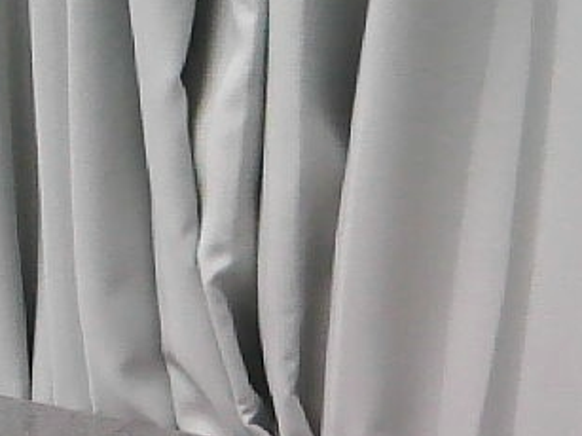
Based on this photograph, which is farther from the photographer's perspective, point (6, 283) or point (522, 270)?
point (6, 283)

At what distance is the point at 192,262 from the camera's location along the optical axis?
0.63 m

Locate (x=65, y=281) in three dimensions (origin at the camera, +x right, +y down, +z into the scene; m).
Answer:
(-0.161, 0.046, 0.688)

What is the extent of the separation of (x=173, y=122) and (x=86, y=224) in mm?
103

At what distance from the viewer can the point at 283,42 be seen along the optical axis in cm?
57.7

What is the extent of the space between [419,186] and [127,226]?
211mm

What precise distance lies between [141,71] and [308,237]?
0.494ft

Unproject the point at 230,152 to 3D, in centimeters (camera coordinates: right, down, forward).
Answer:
(-3.8, -4.1, 60.0)

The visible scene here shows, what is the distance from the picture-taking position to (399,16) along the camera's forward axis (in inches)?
22.05

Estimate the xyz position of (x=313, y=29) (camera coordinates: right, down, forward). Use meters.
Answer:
(0.014, -0.115, 0.574)

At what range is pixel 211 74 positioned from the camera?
604 millimetres

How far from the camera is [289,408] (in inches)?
25.31

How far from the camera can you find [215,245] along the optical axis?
61.3cm

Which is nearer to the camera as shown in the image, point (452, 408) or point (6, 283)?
point (452, 408)

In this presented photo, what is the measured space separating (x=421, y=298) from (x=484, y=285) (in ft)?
0.14

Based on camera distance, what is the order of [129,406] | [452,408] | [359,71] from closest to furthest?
[359,71] → [452,408] → [129,406]

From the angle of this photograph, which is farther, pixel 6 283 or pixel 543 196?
pixel 6 283

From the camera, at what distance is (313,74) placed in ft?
1.91

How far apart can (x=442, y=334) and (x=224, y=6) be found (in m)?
0.26

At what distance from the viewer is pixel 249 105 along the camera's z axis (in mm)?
593

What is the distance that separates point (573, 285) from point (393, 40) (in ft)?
0.64

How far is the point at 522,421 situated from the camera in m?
0.62

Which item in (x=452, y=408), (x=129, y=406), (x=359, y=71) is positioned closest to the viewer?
(x=359, y=71)
